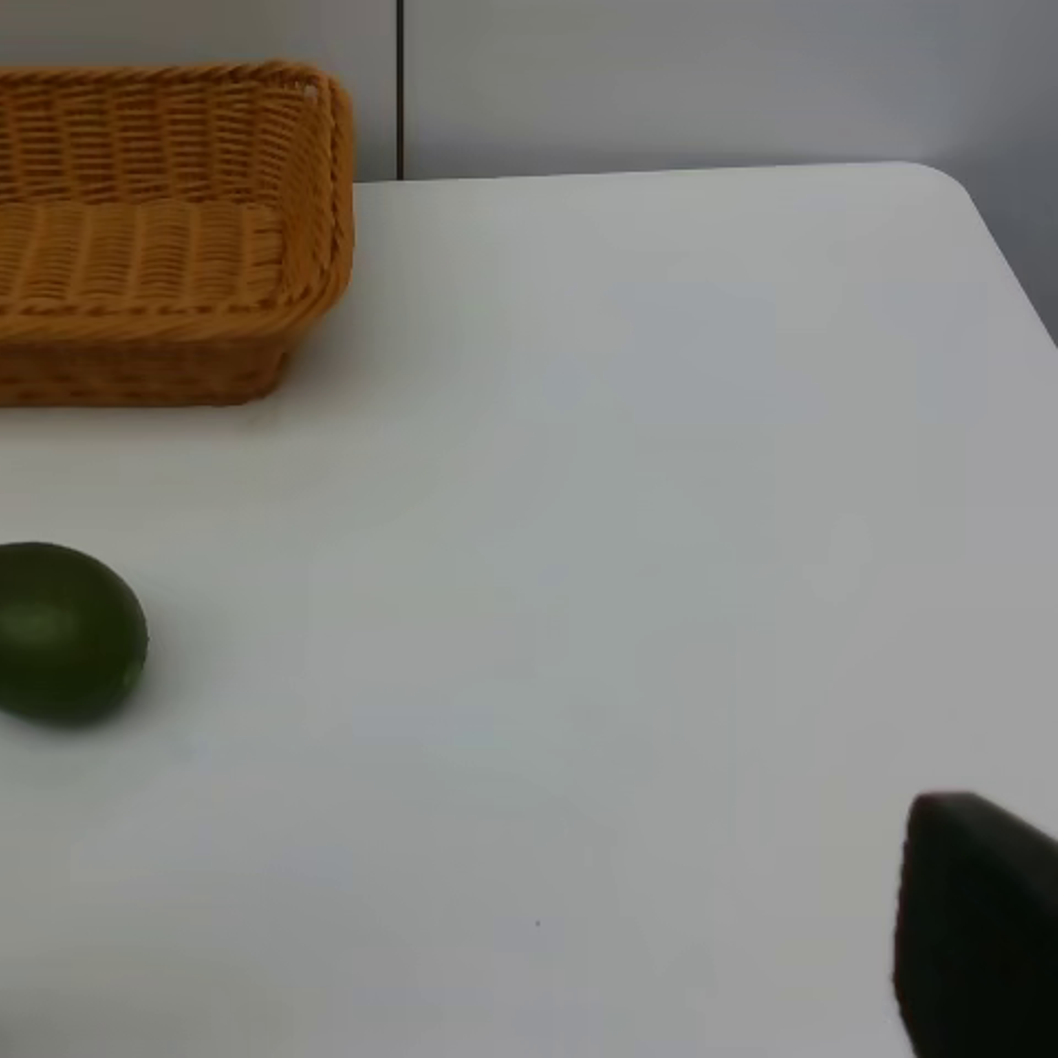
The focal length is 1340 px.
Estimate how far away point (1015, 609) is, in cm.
48.8
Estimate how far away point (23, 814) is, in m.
0.436
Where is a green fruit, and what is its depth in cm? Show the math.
Position in the image: (36, 627)
Edges: (11, 712), (66, 549)
Apparent size = sqrt((66 - 11)**2 + (712 - 549)**2) = 172 px
Real size ~ 5.6 cm
Distance = focal length * real size / apparent size = 1340 * 5.6 / 172 = 43.6 cm
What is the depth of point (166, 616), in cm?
49.2
